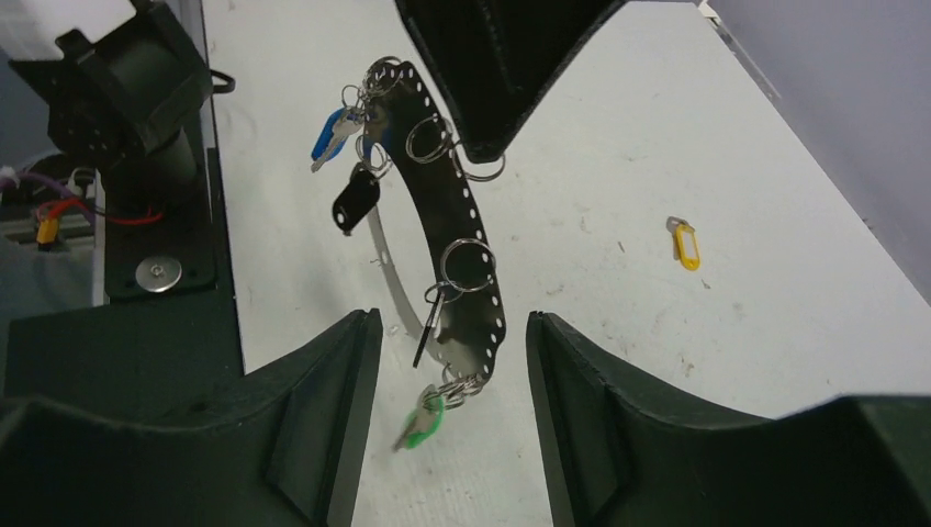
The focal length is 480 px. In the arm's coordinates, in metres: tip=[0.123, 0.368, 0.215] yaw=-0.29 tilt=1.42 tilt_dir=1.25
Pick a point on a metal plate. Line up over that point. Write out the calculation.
Metal plate: at (473, 326)
Spot straight below the gripper: (387, 446)
Gap right in the image ≈ 0.013 m
Gap up in the image ≈ 0.009 m
Image right, in the arm's axes = (cos(yaw), sin(yaw)) = (cos(-0.29), sin(-0.29)) = (0.958, -0.286)
Image up, in the arm's axes = (-sin(yaw), cos(yaw)) = (0.286, 0.958)
Move = gap right * image right + gap up * image up = 0.013 * (0.958, -0.286) + 0.009 * (0.286, 0.958) = (0.015, 0.005) m
New position = tip + move = (0.123, 0.368) + (0.015, 0.005) = (0.138, 0.373) m
Distance to move = sqrt(0.015^2 + 0.005^2) = 0.016 m
Already lined up (within 0.02 m)? 0.016 < 0.02, so yes
